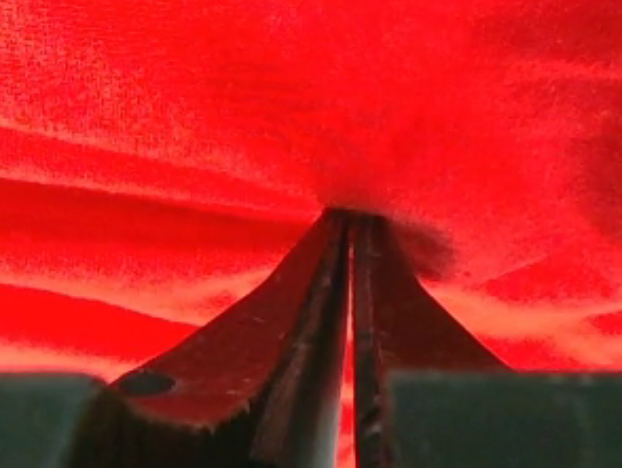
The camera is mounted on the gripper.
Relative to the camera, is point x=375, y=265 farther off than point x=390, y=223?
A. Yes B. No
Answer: B
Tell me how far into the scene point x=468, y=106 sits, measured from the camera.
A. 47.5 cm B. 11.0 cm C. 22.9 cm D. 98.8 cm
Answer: B
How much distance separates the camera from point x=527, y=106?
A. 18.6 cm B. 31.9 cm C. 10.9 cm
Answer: C
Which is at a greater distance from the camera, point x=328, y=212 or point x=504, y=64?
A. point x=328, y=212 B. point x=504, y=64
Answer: A
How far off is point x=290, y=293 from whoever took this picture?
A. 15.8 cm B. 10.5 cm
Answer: B
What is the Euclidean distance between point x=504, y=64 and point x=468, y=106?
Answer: 1.0 cm.
